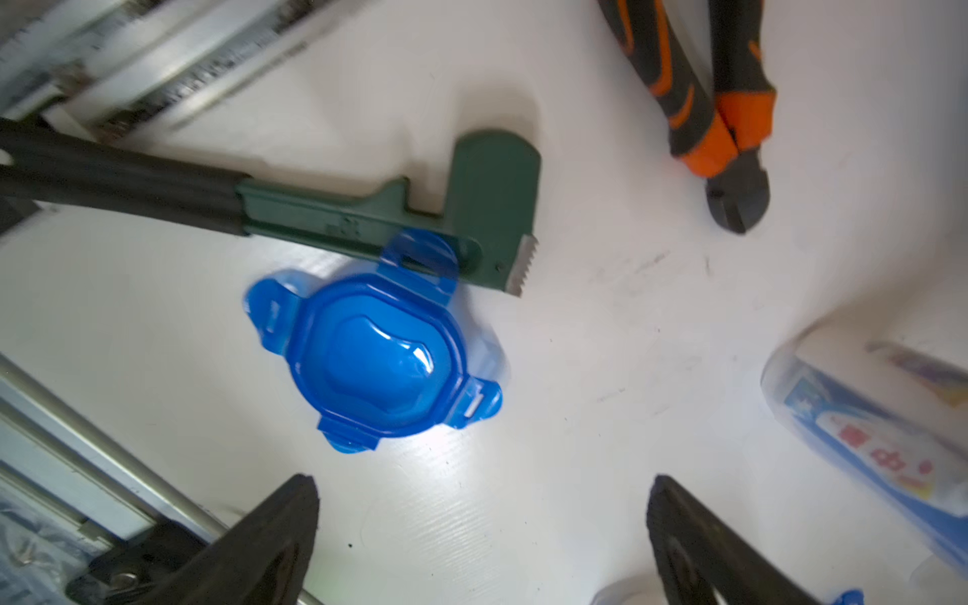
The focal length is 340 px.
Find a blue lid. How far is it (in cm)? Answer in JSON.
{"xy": [368, 341], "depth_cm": 15.6}
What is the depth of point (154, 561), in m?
0.189
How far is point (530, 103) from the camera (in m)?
0.142
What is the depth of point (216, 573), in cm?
6.2
